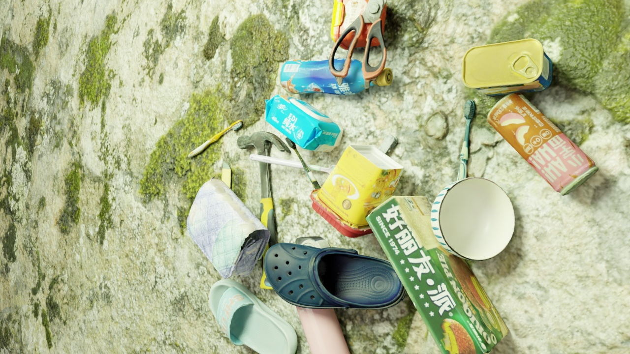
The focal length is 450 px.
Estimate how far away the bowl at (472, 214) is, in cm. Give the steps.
Edges: (430, 218), (514, 218)
Physical size parallel to the image plane ≈ 12.1 cm
Size in pixels = 514 − 430 = 84 px
Depth = focal length × physical size / size in pixels = 450 × 12.1 / 84 = 64.8 cm
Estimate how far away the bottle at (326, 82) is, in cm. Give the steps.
Edges: (278, 78), (392, 76)
Physical size parallel to the image plane ≈ 20.5 cm
Size in pixels = √((392 − 278)² + (78 − 76)²) = 114 px
Depth = focal length × physical size / size in pixels = 450 × 20.5 / 114 = 80.9 cm
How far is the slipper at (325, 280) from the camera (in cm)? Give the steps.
Edges: (264, 272), (403, 286)
Physical size parallel to the image plane ≈ 23.2 cm
Size in pixels = √((403 − 264)² + (286 − 272)²) = 140 px
Depth = focal length × physical size / size in pixels = 450 × 23.2 / 140 = 74.6 cm
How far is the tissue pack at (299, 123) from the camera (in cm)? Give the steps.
Edges: (266, 99), (337, 146)
Physical size parallel to the image plane ≈ 15.6 cm
Size in pixels = √((337 − 266)² + (146 − 99)²) = 85 px
Depth = focal length × physical size / size in pixels = 450 × 15.6 / 85 = 82.6 cm
